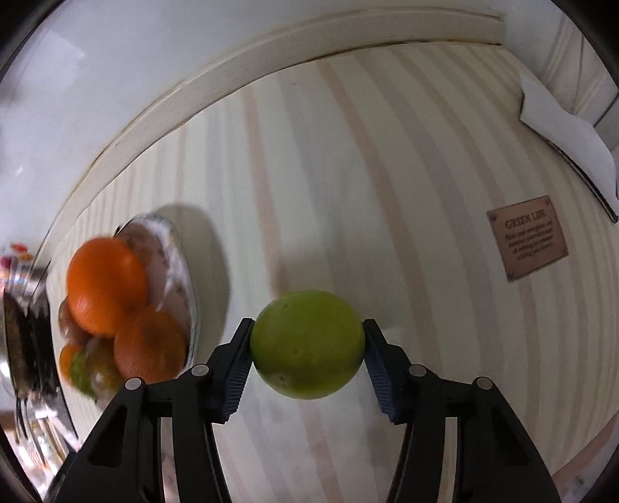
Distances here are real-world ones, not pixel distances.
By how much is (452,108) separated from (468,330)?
16.5 centimetres

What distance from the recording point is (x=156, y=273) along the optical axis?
17.1 cm

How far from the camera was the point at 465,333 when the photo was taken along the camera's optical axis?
11.3cm

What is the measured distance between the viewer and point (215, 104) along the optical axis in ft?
0.657

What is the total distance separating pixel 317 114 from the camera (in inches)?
6.44

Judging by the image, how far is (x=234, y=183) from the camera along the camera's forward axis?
17.3cm

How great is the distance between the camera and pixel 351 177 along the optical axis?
0.148 meters

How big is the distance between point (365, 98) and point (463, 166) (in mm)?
93

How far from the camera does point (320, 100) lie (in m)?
0.165

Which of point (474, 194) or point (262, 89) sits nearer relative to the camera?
point (474, 194)

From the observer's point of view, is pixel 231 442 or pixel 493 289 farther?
pixel 231 442

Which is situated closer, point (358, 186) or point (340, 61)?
point (358, 186)

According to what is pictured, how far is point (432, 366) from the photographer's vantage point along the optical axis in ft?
0.380

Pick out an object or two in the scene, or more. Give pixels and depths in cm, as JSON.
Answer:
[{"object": "fruit plate", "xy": [192, 305], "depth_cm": 13.3}, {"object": "green fruit", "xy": [306, 343], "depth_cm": 8.4}, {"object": "striped desk", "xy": [348, 173], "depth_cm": 14.8}]

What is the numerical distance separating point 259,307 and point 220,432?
11.0 centimetres

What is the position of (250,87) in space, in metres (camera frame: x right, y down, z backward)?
(-0.057, -0.176, -0.188)

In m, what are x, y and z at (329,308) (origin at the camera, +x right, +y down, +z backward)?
(0.008, 0.018, -0.091)

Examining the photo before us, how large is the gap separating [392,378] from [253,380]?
0.345ft
